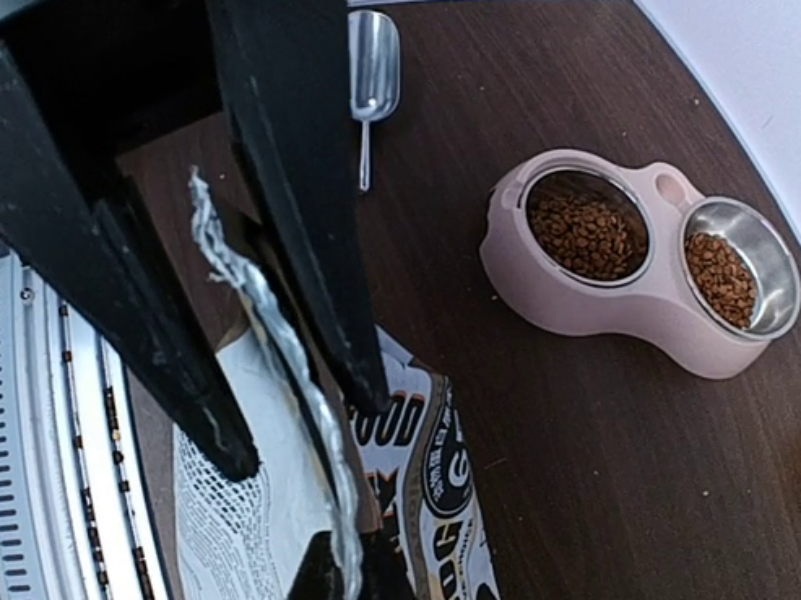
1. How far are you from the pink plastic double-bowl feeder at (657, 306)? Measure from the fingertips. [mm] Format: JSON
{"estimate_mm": 386}
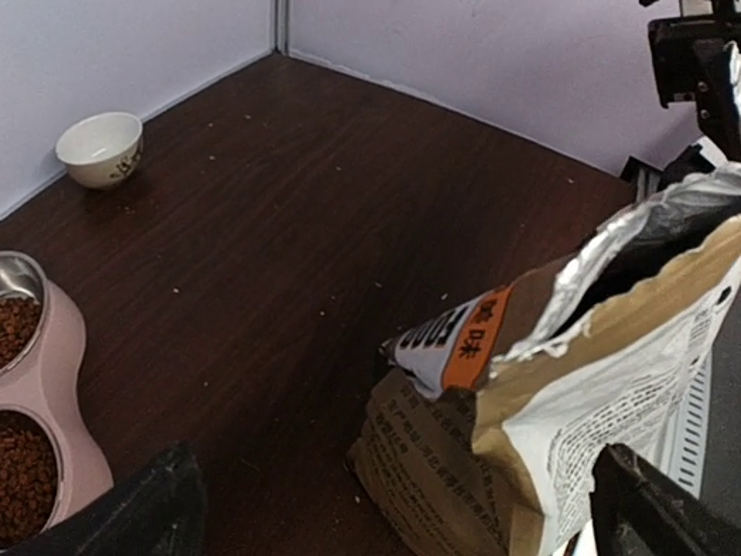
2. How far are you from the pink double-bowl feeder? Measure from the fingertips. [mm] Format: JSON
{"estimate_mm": 354}
